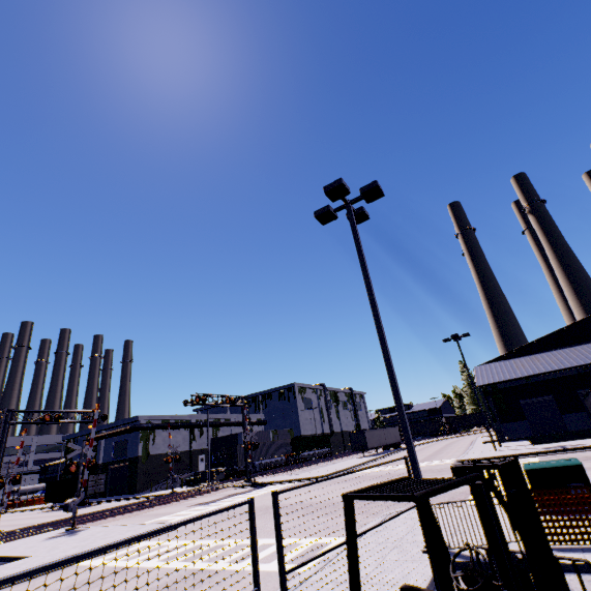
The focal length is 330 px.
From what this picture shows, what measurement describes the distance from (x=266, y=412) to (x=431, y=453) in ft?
146

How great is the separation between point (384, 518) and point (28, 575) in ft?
38.6

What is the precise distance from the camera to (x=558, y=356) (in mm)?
31502

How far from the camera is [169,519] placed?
20.6 meters

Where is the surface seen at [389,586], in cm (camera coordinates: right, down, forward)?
(172, 528, 601)

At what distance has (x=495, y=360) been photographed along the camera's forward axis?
1438 inches

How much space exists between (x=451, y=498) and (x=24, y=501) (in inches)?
3213

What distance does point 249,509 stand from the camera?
310 cm

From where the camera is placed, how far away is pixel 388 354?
30.1ft

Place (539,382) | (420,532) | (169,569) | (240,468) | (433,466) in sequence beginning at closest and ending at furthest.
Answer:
(420,532) → (169,569) → (433,466) → (539,382) → (240,468)

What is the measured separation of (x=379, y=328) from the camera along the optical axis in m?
9.53

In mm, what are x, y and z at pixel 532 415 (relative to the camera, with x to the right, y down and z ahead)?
(24398, 12288, 33545)

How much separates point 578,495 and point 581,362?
1142 inches

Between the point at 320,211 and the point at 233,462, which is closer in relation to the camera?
the point at 320,211

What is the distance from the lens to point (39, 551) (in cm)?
1527

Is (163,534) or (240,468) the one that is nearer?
(163,534)

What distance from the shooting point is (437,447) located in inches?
1871

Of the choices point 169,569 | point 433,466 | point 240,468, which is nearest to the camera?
point 169,569

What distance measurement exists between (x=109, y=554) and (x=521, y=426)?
36848mm

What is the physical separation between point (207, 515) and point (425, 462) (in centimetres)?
3270

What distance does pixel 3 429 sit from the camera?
2740 cm

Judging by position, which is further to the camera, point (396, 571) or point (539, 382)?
point (539, 382)

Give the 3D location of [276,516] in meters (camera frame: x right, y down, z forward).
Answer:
(-0.18, 2.19, 3.29)
